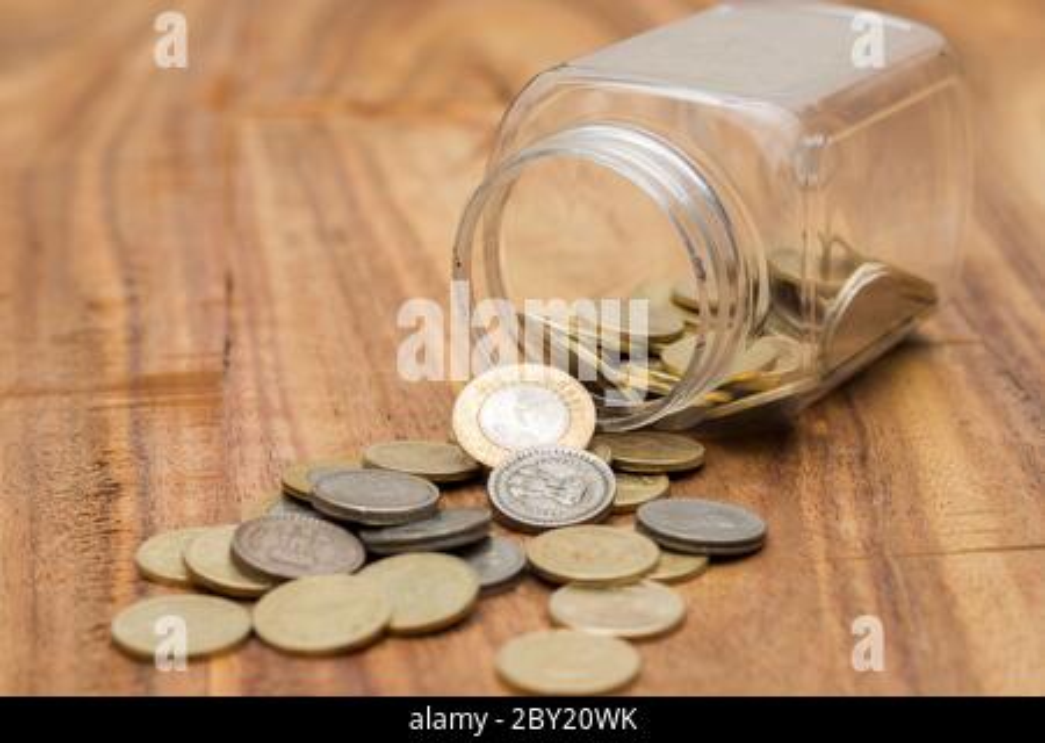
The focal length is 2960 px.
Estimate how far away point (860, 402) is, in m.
0.612
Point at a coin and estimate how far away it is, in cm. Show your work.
Pixel: (567, 662)
Edges: (495, 662), (639, 665)
Size in the image = √((639 − 495)² + (665 − 662)²) = 144 px
Physical size ≈ 2.4 cm
Depth = focal length × physical size / size in the image = 2960 × 2.4 / 144 = 49.3 cm
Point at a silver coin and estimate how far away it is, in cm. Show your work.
Pixel: (430, 532)
Edges: (365, 544), (488, 521)
Size in the image = √((488 − 365)² + (544 − 521)²) = 125 px
Physical size ≈ 2.2 cm
Depth = focal length × physical size / size in the image = 2960 × 2.2 / 125 = 52.1 cm
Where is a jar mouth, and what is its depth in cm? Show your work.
Pixel: (686, 228)
Edges: (479, 189), (748, 328)
Size in the image = √((748 − 479)² + (328 − 189)²) = 303 px
Physical size ≈ 5.9 cm
Depth = focal length × physical size / size in the image = 2960 × 5.9 / 303 = 57.6 cm
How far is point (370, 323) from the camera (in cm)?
65.6
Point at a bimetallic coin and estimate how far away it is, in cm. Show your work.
Pixel: (521, 412)
Edges: (453, 421), (593, 402)
Size in the image = √((593 − 453)² + (421 − 402)²) = 141 px
Physical size ≈ 2.7 cm
Depth = focal length × physical size / size in the image = 2960 × 2.7 / 141 = 56.7 cm
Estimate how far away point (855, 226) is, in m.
0.606
